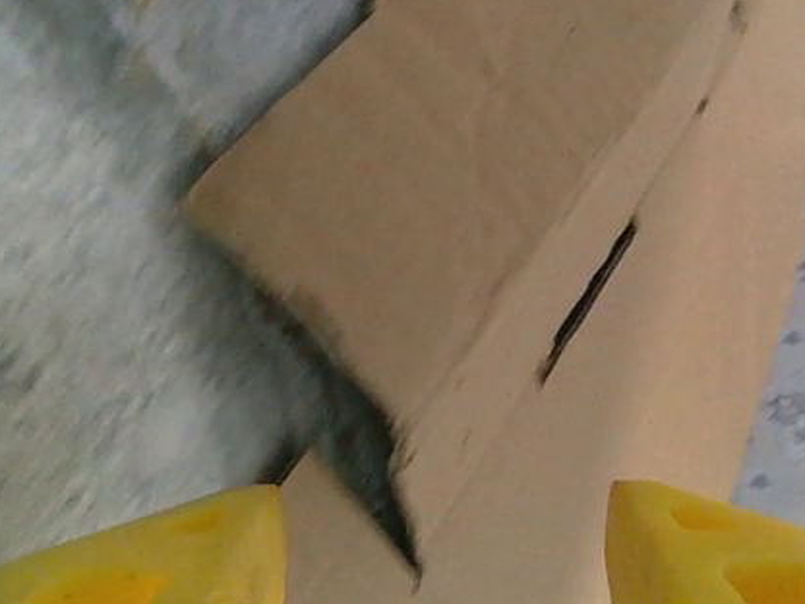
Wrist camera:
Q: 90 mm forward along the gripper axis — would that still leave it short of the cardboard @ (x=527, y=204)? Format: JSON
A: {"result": false}
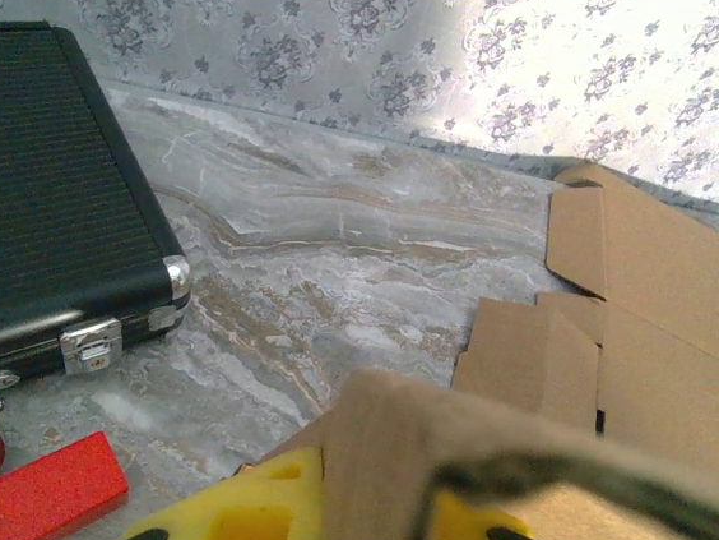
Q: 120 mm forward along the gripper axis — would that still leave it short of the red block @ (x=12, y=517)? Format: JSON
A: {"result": false}
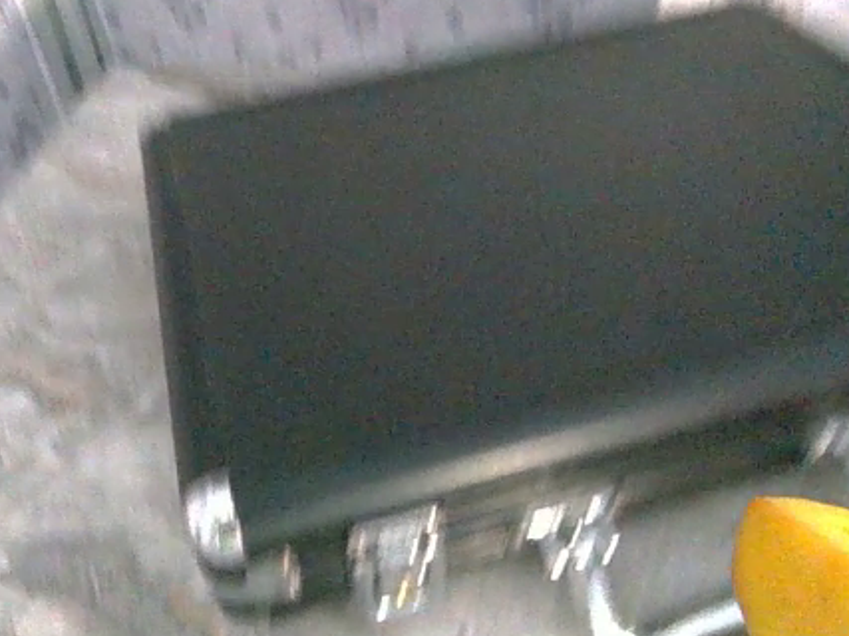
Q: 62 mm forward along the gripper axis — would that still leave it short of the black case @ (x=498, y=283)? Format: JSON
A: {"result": true}
